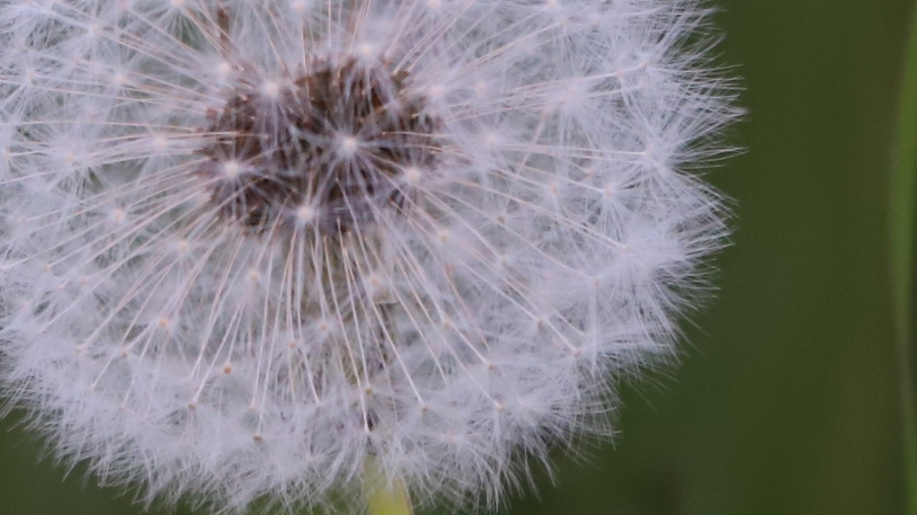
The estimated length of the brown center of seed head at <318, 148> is 0.013 metres.
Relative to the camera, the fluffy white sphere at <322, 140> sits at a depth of 0.105 metres.
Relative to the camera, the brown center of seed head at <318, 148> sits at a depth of 0.105 metres.
